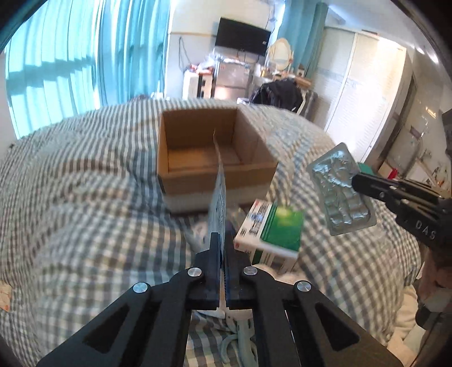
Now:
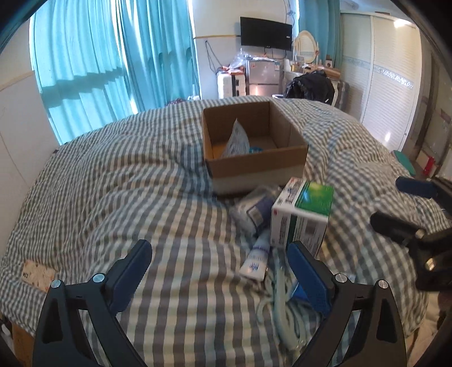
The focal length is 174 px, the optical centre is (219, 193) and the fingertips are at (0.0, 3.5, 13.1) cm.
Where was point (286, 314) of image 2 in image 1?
[251, 348]
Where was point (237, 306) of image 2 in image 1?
[199, 348]
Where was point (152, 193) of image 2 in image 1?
[99, 210]
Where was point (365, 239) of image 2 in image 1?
[334, 269]
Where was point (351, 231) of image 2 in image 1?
[318, 260]
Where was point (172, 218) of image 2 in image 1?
[119, 246]
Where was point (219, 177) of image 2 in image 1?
[173, 194]
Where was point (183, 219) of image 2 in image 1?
[132, 246]
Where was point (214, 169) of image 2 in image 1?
[168, 185]
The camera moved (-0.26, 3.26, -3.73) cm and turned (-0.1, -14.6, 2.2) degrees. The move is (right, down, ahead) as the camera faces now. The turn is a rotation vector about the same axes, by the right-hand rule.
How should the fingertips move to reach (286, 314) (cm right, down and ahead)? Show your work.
In image 1: (251, 348)
Lens distortion: too large to triangulate
Depth ≈ 15.9 cm
Right of the camera ≈ 7.9 cm
Down from the camera ≈ 14.3 cm
Offset = (right, down, depth) - fingertips = (7.9, 14.3, 15.9) - (0.0, 3.5, 13.1) = (7.9, 10.8, 2.8) cm
Would the fingertips close on that exact spot? no
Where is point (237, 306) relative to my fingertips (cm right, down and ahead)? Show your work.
In image 1: (199, 348)
Lens distortion: too large to triangulate
Depth ≈ 15.7 cm
Right of the camera ≈ 1.9 cm
Down from the camera ≈ 12.1 cm
Offset = (right, down, depth) - fingertips = (1.9, 12.1, 15.7) - (0.0, 3.5, 13.1) = (1.9, 8.6, 2.6) cm
Would the fingertips close on that exact spot? no
